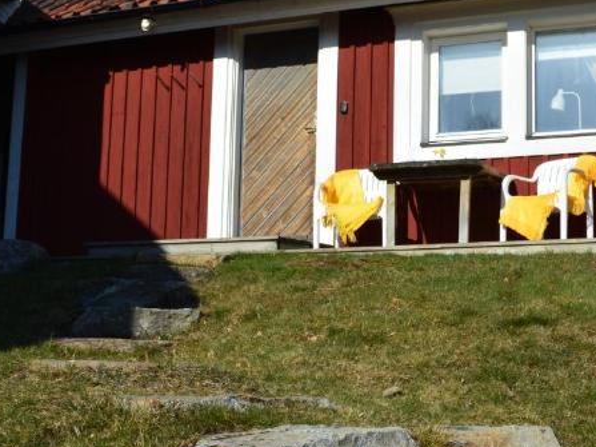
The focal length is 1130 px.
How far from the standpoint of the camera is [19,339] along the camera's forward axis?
7.75 m

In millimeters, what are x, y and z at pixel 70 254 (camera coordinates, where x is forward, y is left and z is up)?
(12502, 2455, -333)

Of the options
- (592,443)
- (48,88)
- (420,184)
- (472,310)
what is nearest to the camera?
(592,443)

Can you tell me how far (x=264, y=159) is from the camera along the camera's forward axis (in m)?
11.9

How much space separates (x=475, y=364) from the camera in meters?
6.56

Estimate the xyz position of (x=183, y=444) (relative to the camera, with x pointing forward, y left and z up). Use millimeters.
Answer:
(4079, 406, -790)

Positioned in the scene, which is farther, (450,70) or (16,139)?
(16,139)

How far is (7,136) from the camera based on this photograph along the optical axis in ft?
45.7

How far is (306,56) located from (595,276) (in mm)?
4884

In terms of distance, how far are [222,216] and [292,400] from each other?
674 centimetres

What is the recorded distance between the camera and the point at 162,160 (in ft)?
40.1

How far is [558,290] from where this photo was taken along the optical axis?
7.75 m

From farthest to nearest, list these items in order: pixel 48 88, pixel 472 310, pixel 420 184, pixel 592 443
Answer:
pixel 48 88, pixel 420 184, pixel 472 310, pixel 592 443

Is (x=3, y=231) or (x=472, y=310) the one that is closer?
(x=472, y=310)

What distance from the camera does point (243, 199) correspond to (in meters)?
12.0

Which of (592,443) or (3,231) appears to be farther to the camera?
(3,231)

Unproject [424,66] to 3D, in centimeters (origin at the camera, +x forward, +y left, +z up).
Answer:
(1108, -125, 155)

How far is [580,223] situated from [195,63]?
4.55m

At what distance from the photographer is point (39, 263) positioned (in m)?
11.1

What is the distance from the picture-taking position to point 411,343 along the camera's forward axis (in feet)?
23.1

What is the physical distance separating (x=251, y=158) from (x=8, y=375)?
22.4ft

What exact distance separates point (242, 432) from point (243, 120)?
26.5 feet

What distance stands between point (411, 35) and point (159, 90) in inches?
115
